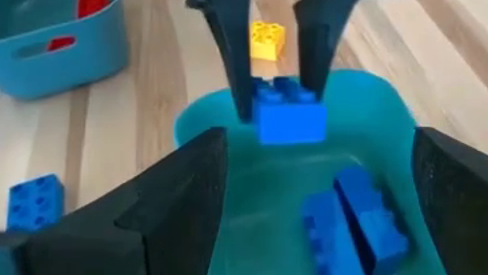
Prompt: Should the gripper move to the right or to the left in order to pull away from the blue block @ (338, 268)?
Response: Left

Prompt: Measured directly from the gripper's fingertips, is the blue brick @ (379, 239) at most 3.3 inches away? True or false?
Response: False

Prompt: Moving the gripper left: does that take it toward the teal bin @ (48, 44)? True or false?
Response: True

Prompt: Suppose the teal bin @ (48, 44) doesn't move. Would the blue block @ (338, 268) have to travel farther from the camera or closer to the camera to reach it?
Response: Farther

